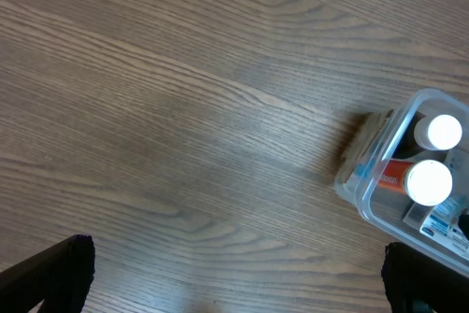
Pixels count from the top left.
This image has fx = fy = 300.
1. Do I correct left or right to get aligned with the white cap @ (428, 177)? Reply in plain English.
My answer: right.
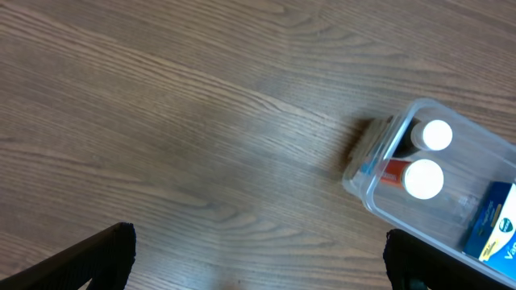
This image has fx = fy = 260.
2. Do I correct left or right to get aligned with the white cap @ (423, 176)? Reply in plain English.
My answer: right.
